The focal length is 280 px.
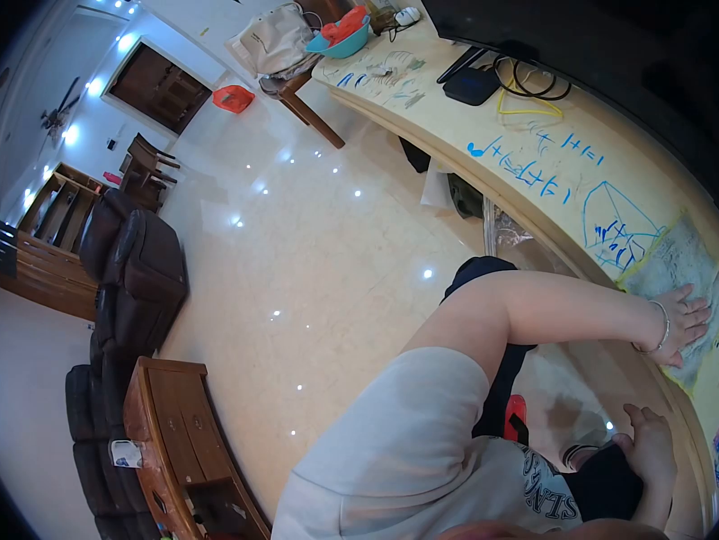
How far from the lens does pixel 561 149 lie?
1.079ft

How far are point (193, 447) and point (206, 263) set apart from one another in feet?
3.946

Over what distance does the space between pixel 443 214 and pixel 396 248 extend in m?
0.205

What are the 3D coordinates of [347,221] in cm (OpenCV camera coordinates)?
(-5.0, -19.9, 112.4)

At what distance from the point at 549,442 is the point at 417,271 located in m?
0.703

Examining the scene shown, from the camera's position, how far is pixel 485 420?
0.995 ft

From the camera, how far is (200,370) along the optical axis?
4.430 ft

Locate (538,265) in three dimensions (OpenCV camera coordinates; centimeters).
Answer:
(53.3, -1.6, 70.1)

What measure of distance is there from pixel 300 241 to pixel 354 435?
3.776 ft

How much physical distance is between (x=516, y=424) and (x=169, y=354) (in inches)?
85.78

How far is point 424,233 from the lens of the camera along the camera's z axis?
0.931 meters

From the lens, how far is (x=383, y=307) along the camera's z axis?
3.088ft

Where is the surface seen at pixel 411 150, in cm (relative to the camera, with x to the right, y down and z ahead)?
(20.8, -48.7, 104.2)

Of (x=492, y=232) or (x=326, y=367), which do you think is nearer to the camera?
(x=492, y=232)

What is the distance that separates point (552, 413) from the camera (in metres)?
0.561

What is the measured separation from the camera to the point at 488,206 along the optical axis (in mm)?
732

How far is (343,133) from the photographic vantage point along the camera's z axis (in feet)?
4.362

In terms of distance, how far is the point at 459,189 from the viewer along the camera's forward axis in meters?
0.769

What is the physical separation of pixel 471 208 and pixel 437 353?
70.8 centimetres
